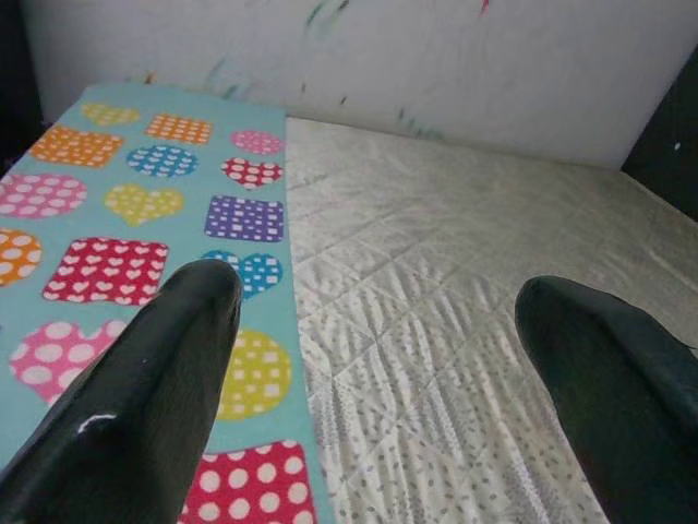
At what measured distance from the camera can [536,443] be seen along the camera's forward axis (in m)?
0.520

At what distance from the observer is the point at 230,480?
41.1 centimetres

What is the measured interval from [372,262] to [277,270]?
0.164 meters

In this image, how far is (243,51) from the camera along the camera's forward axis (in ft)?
3.689

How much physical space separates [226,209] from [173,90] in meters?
0.546

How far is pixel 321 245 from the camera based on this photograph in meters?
0.755

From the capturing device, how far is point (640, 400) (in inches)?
2.53

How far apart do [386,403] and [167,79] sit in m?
1.016

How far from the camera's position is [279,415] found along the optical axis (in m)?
0.473

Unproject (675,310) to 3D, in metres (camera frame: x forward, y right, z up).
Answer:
(0.855, 0.620, -0.094)

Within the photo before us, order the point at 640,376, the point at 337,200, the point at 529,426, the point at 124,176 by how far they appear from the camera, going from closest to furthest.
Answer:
the point at 640,376 → the point at 529,426 → the point at 124,176 → the point at 337,200

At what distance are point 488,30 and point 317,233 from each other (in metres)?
0.832

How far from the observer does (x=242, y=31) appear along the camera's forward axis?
1.098 m

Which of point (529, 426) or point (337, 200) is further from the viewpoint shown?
point (337, 200)

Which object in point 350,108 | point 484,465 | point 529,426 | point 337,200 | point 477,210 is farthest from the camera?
point 350,108

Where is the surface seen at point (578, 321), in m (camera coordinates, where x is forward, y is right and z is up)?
(0.080, 0.040, -0.011)

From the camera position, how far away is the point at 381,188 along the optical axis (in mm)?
984

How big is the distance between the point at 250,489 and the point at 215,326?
38.5 centimetres

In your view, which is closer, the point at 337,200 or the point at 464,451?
the point at 464,451

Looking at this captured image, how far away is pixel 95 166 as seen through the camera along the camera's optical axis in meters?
0.775

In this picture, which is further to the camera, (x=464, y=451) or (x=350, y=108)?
(x=350, y=108)

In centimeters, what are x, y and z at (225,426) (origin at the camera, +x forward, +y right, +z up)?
(45.1, -13.0, -16.7)

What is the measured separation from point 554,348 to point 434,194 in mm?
961
